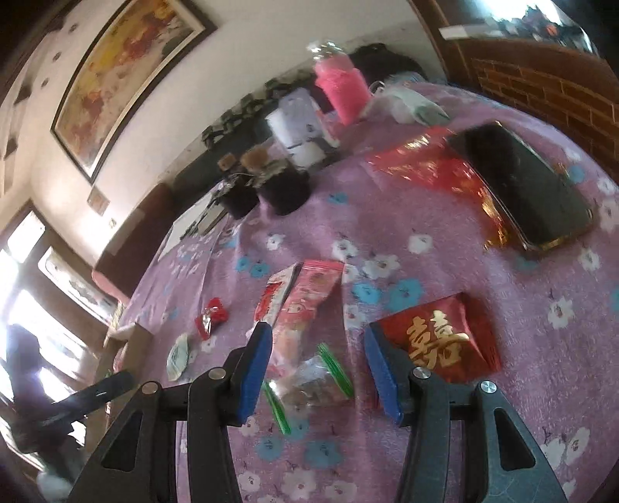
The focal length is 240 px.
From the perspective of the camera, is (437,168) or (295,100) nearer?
(437,168)

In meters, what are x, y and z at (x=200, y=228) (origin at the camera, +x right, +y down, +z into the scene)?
(-0.256, -0.083, 0.481)

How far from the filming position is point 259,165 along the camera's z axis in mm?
274

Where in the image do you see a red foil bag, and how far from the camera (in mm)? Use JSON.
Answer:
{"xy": [433, 166], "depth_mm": 172}

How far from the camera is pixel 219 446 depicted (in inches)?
1.74

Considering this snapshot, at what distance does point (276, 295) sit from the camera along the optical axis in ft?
0.63

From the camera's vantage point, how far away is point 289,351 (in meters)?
0.15

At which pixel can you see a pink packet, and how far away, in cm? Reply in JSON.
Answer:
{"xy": [306, 302], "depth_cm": 16.9}

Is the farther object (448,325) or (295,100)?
(295,100)

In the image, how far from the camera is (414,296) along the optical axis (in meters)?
0.14

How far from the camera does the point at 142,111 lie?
117.2cm

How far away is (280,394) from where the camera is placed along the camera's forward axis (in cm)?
13.0

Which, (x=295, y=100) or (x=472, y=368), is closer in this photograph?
(x=472, y=368)

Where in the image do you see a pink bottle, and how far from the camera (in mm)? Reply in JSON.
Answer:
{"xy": [342, 83], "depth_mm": 325}

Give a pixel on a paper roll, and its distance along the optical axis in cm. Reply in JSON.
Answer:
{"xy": [296, 130], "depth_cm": 30.0}

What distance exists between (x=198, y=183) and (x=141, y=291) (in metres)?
1.24

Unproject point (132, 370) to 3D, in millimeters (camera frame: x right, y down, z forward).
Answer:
(-279, 160, 256)

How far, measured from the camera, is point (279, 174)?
0.27 m

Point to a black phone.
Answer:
[522, 182]

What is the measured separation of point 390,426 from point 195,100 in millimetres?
1880

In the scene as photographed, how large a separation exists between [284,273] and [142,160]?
6.950ft

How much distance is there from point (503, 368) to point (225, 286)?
0.900 feet
